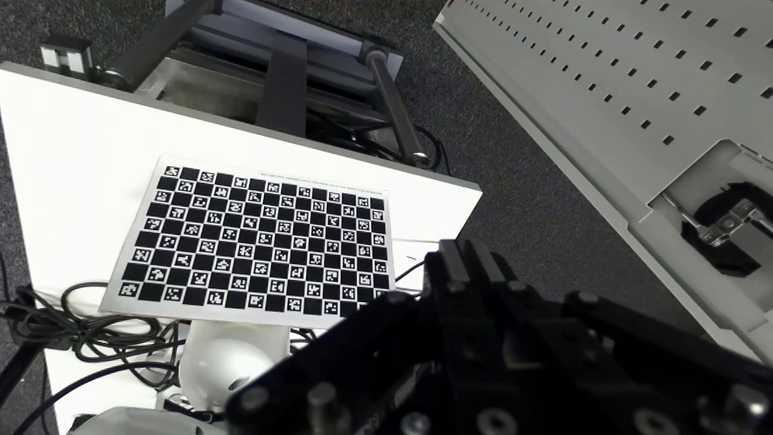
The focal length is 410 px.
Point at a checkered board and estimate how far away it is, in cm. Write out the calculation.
Position in the image: (258, 248)
Edges: (129, 233), (391, 262)
Size in pixels = sqrt((391 - 129)^2 + (262 - 233)^2) = 264 px
Real size: about 29.7 cm
Depth = focal length * real size / size in pixels = 410 * 29.7 / 264 = 46.1 cm
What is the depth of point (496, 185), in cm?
159.4
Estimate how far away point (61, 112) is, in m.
0.47
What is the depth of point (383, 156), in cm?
94.9
